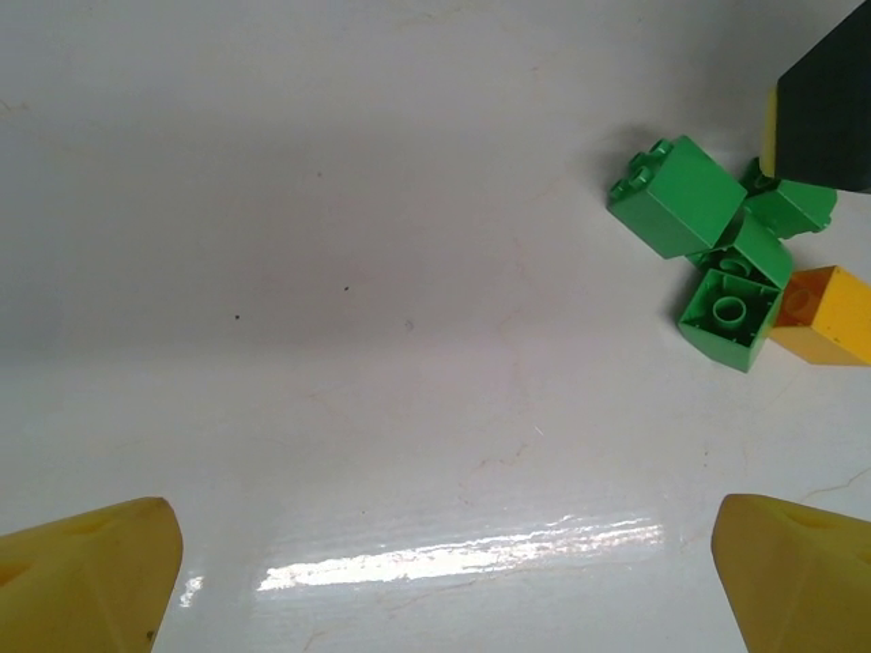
1. Say the green brick at (749, 252) is blown leftward. Does it drift toward the edge or the middle of the image?
the middle
2. Cropping away the half of the image without the green brick at (749, 252), which half would be kept, right or left?
right
